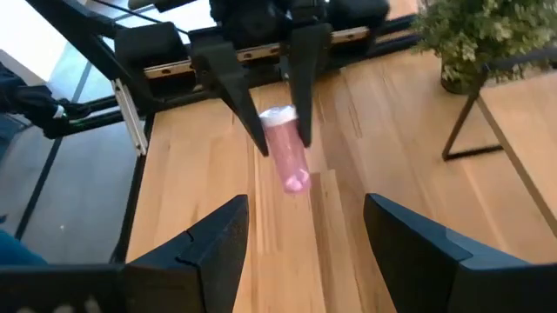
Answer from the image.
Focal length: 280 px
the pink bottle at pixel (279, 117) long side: 2.6 inches.
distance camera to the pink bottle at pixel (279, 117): 7.4 inches.
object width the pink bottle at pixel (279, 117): 0.9 inches.
